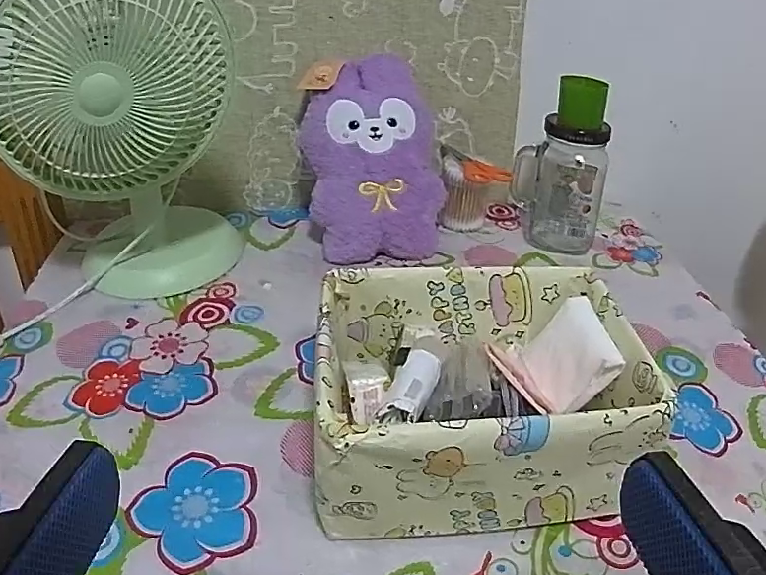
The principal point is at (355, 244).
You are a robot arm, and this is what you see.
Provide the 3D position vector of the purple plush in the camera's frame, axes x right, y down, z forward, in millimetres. (2, -138, 588)
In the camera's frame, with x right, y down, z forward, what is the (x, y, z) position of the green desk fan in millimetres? (-192, -155, 398)
